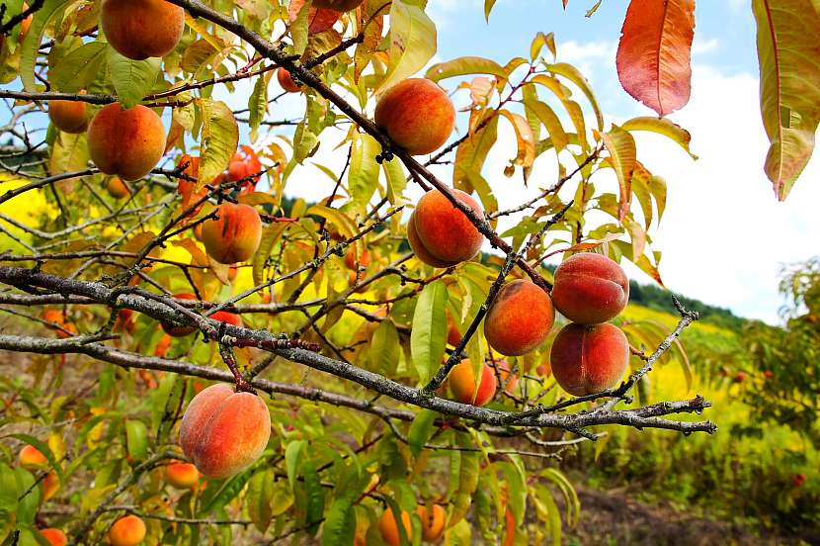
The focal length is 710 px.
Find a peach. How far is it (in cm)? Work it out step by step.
Pixel: (224, 430)
Opposite edges: (194, 463), (257, 396)
Span in pixels = sqrt((257 - 194)^2 + (463 - 396)^2) = 92 px
Physical span ≈ 6.9 cm
Depth = focal length * physical span / span in pixels = 710 * 6.9 / 92 = 53.2 cm
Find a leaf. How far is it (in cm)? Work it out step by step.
Pixel: (429, 329)
Opposite edges: (423, 382), (435, 281)
Span in pixels = sqrt((435 - 423)^2 + (382 - 281)^2) = 102 px
Physical span ≈ 8.8 cm
Depth = focal length * physical span / span in pixels = 710 * 8.8 / 102 = 61.3 cm
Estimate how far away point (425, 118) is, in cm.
53.0
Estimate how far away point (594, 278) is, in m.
0.519
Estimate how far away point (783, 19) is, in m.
0.326
